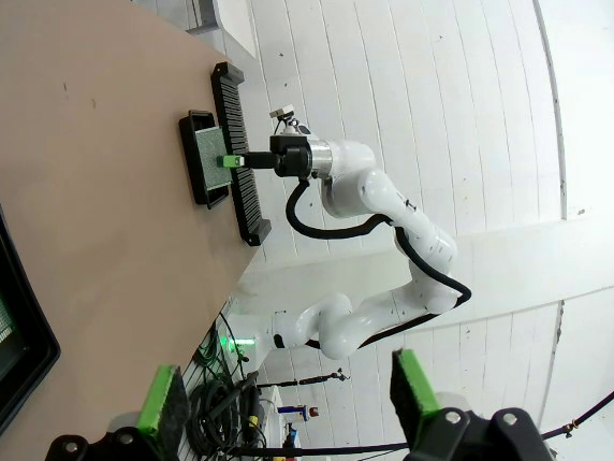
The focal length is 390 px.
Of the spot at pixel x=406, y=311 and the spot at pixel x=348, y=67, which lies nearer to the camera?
Depth-wise, of the spot at pixel x=406, y=311 and the spot at pixel x=348, y=67, the nearer is the spot at pixel x=406, y=311.
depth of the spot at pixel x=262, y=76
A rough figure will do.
The spot at pixel x=262, y=76 lies at roughly 7 feet from the camera.
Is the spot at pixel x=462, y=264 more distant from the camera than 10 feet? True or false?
false
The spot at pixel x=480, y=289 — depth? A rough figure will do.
From the lens, the spot at pixel x=480, y=289 is about 7 feet away.
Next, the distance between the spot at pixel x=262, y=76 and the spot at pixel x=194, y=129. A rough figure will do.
The real-world distance between the spot at pixel x=262, y=76 and the spot at pixel x=194, y=129 is approximately 5 feet.
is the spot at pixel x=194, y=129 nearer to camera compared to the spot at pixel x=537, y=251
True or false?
true
